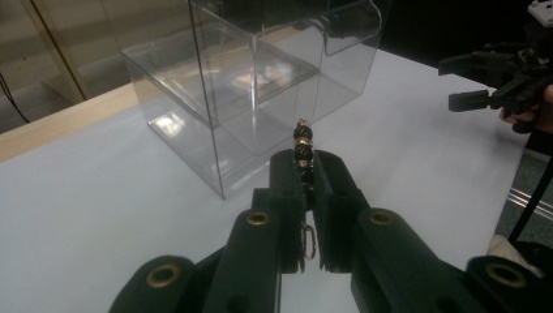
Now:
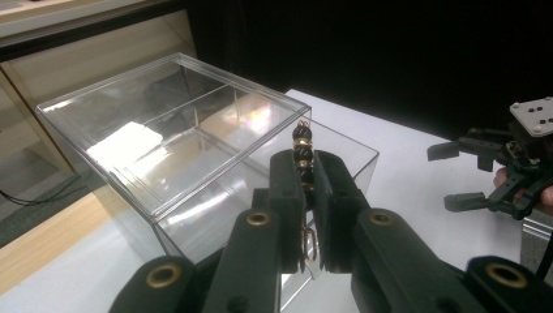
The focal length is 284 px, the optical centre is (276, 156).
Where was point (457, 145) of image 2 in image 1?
[469, 58]
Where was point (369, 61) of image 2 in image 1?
[392, 16]
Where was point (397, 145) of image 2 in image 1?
[409, 76]
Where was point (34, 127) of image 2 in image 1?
[56, 60]
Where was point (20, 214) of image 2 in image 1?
hidden
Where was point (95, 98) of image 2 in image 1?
out of view
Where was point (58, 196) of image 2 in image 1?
hidden
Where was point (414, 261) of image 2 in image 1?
on the gripper
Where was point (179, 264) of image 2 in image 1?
on the gripper
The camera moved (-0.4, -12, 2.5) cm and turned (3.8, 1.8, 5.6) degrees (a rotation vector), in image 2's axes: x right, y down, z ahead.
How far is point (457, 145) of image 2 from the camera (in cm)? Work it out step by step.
Same point in image 1: (469, 58)
Lens distortion: small
Without the rotation = (469, 58) rotated by (-3.8, -1.8, -5.6) degrees = (443, 63)
Parallax in y = 63 - 145 = -82 px
Pixels from centre = 63 - 156 = -93 px
Depth = (focal length · move down - pixels from centre · move ahead) / parallax = (284 · (-12) - (-93) · 2.5) / (-82) = (-3408 - (-232.5)) / (-82) = -3175.5 / (-82) = 38.7 cm
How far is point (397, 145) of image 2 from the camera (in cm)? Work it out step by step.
Same point in image 1: (409, 76)
Lens distortion: small
Without the rotation = (409, 76) rotated by (-3.8, -1.8, -5.6) degrees = (389, 85)
Parallax in y = 85 - 145 = -60 px
Pixels from centre = 85 - 156 = -71 px
Depth = (focal length · move down - pixels from centre · move ahead) / parallax = (284 · (-12) - (-71) · 2.5) / (-60) = (-3408 - (-177.5)) / (-60) = -3230.5 / (-60) = 53.8 cm
